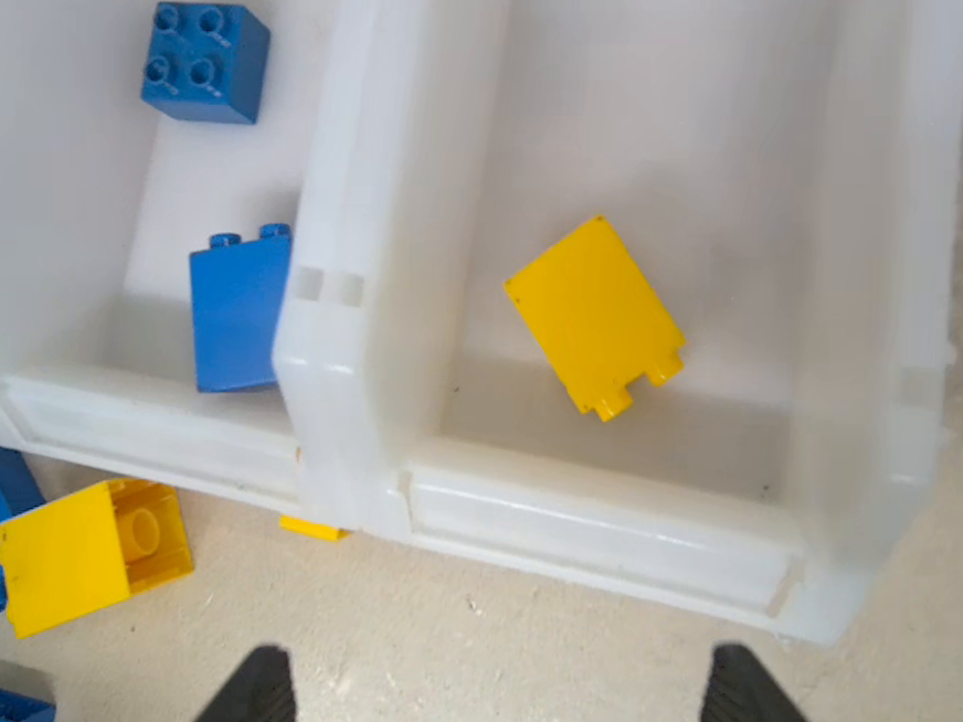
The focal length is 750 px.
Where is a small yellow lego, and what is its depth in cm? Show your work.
Location: (589, 304)
Edges: (550, 249), (634, 377)
Size in the image = sqrt((634 - 550)^2 + (377 - 249)^2) = 153 px
Physical size: about 3.7 cm
Depth = focal length * physical size / size in the image = 750 * 3.7 / 153 = 18.1 cm
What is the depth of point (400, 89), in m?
0.163
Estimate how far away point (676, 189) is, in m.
0.224
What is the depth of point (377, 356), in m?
0.162
